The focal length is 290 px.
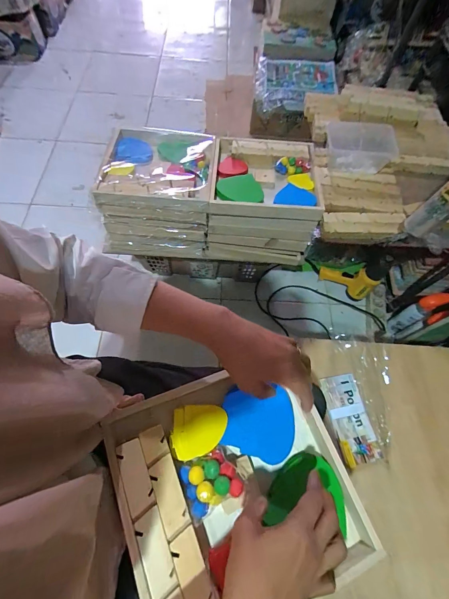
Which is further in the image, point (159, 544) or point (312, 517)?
point (159, 544)

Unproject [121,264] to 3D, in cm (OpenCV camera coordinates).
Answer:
(-11.5, -3.9, 32.6)

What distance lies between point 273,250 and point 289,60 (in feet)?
4.074

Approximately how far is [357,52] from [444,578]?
175.1cm

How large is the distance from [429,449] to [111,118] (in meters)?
1.821

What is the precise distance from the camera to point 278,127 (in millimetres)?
1442

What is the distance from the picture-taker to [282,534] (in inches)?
10.33

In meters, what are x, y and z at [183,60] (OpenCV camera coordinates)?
(-0.268, -1.564, 1.913)

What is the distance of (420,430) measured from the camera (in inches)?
24.19

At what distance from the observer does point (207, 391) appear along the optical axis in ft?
1.376

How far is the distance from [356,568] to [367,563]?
0.014 metres

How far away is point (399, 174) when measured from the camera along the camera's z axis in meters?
0.838

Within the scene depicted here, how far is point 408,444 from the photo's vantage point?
59.9 cm

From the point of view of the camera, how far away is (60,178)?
5.069ft

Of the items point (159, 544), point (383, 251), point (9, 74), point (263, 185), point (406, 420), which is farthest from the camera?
point (9, 74)

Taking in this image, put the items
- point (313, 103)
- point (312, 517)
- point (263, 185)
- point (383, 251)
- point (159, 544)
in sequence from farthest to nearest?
1. point (383, 251)
2. point (313, 103)
3. point (263, 185)
4. point (159, 544)
5. point (312, 517)

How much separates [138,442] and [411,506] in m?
0.538

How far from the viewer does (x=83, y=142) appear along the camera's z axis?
1.430m

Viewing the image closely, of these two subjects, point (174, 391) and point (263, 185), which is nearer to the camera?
point (174, 391)

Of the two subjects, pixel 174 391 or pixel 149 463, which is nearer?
pixel 149 463

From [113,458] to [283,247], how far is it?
2.120ft

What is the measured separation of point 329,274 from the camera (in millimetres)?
1112

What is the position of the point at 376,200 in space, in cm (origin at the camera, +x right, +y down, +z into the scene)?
(39.3, -25.6, 75.3)
